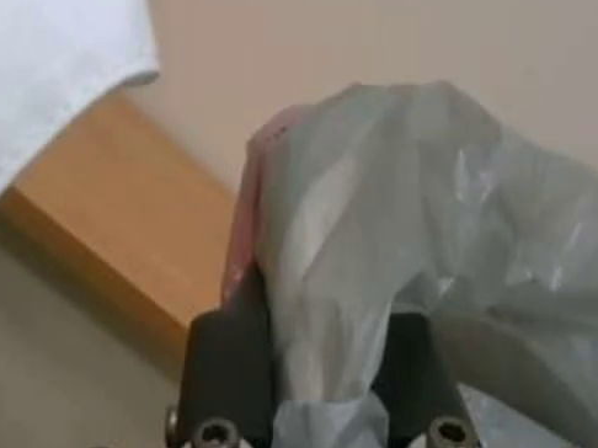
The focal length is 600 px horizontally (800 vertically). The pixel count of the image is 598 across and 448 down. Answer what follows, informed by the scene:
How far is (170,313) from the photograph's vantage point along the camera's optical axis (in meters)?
0.297

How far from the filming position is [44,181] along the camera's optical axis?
0.298 metres

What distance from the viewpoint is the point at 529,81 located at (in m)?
0.691

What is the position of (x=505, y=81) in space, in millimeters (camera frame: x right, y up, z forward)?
(220, 113, 686)

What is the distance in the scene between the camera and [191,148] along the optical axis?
629mm

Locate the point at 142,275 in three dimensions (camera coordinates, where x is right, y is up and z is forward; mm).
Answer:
(-81, -20, 307)

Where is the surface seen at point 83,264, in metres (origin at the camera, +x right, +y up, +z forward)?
(-0.104, -0.014, 0.282)

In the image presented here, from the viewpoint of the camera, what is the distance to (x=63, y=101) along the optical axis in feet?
0.204

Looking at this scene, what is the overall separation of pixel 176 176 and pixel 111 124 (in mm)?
65

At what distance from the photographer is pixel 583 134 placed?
0.717m

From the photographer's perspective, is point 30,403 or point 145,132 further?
point 145,132

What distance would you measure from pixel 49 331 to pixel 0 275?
0.032m

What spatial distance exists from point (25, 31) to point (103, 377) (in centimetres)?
27.1

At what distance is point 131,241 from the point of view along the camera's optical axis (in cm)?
32.9

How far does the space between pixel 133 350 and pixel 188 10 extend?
0.361 meters

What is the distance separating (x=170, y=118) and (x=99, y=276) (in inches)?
13.79

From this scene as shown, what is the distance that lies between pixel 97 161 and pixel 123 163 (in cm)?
4.7

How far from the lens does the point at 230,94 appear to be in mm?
628

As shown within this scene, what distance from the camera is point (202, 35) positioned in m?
0.610
